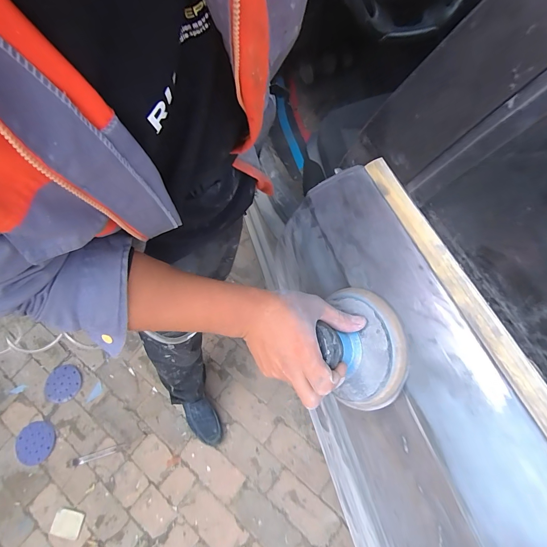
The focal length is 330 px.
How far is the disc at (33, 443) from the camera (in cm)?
121.2
